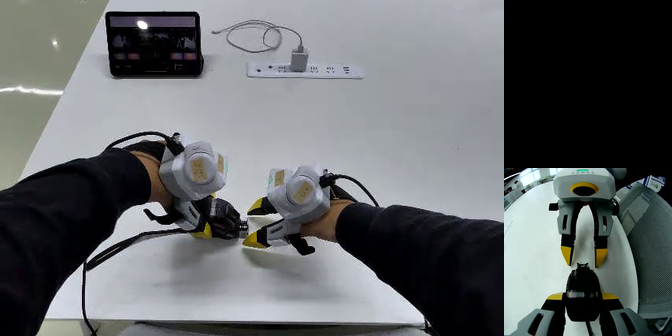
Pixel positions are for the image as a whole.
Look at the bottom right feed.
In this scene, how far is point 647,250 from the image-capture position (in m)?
0.17

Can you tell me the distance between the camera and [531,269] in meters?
0.15

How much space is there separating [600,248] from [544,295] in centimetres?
16.5

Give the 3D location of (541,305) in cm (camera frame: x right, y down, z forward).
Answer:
(-11.3, 12.8, 11.8)

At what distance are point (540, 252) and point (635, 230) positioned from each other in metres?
0.31

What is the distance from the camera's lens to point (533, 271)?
15.3 cm

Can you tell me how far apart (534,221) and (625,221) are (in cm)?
37.7

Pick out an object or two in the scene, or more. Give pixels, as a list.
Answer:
- grey mesh chair (659, 255)

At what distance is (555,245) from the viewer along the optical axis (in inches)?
7.46

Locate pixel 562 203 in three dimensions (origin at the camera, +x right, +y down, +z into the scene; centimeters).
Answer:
(-4.1, -8.2, 10.0)

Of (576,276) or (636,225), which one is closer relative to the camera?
(576,276)

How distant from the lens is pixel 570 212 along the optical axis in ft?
0.35

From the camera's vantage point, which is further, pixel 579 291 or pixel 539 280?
pixel 539 280

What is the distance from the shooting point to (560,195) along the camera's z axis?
0.225ft

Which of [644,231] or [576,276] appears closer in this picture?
[576,276]

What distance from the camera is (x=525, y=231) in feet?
0.69

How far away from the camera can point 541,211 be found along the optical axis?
0.27 meters

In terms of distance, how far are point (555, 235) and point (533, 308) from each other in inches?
8.58
